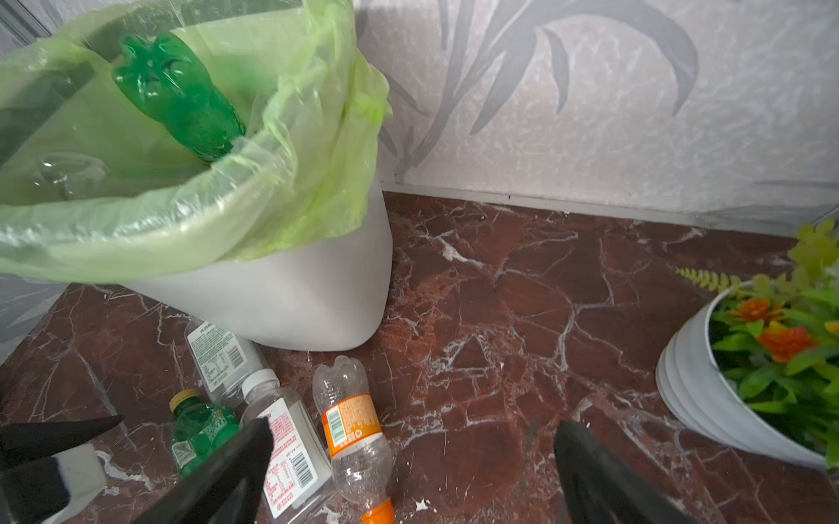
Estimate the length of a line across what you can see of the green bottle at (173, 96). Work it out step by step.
Actual size ≈ 5.9 cm
Edges: (152, 118), (204, 66)
Apparent size = sqrt((204 - 152)^2 + (118 - 66)^2) = 74 px
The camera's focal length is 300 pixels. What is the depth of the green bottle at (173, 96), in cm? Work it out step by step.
Depth = focal length * actual size / apparent size = 300 * 5.9 / 74 = 23.9 cm
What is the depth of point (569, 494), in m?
0.09
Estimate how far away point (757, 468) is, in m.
0.28
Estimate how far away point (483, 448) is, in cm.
32.4
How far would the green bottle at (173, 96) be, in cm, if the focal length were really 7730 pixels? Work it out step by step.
Depth = focal length * actual size / apparent size = 7730 * 5.9 / 74 = 616.3 cm
